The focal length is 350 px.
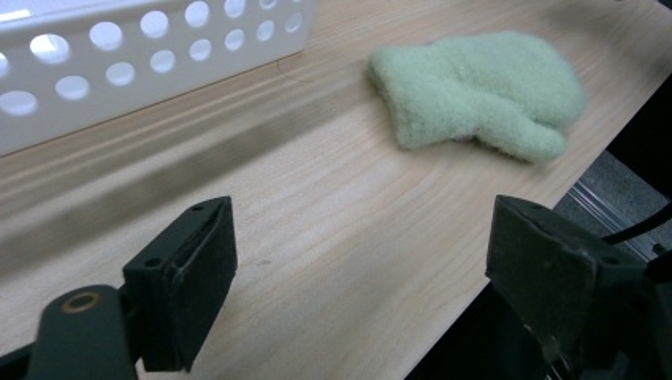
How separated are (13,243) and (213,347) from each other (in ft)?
0.22

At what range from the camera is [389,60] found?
0.17 meters

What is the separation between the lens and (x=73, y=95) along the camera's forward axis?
0.11 meters

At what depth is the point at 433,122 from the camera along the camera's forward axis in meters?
0.15

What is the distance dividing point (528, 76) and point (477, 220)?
0.08 metres

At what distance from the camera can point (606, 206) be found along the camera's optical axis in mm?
1061

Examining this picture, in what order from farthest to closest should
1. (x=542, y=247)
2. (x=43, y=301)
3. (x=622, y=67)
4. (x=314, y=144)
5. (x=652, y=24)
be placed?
(x=652, y=24)
(x=622, y=67)
(x=314, y=144)
(x=43, y=301)
(x=542, y=247)

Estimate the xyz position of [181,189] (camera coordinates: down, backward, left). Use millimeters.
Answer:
(0, -124, 56)

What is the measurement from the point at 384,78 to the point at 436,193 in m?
0.06

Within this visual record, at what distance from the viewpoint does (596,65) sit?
0.24 m

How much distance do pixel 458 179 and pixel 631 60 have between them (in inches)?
8.39

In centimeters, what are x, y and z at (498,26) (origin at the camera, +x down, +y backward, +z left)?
(-11.6, -24.0, -11.4)

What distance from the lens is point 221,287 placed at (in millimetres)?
85

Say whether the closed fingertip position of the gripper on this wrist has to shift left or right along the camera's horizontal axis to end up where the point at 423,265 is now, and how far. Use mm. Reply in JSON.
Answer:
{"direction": "right", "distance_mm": 24}

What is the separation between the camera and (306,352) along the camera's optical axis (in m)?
0.11

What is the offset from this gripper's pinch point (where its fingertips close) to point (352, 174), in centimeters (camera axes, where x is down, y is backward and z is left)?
(-1.4, -3.3, 0.3)

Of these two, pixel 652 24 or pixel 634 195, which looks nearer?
pixel 652 24

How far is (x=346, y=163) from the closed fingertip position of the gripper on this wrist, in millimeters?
40

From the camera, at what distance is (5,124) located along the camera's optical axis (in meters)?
0.11

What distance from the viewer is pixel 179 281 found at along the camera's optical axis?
6.3 centimetres

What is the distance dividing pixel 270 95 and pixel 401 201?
0.249 feet

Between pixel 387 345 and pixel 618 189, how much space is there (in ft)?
4.40

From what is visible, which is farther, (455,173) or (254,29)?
(455,173)

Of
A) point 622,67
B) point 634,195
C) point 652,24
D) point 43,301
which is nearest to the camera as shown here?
point 43,301

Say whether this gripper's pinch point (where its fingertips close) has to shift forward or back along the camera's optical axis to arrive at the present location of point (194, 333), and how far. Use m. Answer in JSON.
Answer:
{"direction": "back", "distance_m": 0.044}

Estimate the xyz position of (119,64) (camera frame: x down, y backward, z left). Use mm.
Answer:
(-42, -114, 73)
